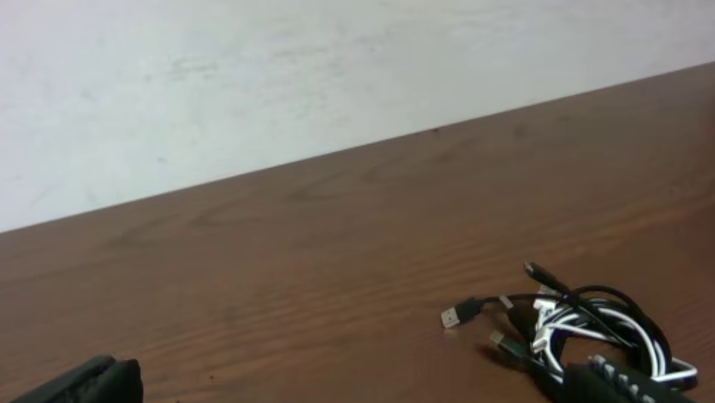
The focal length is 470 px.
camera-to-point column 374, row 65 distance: 62.9 cm
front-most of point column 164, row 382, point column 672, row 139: Point column 164, row 382
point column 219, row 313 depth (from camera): 37.8 cm
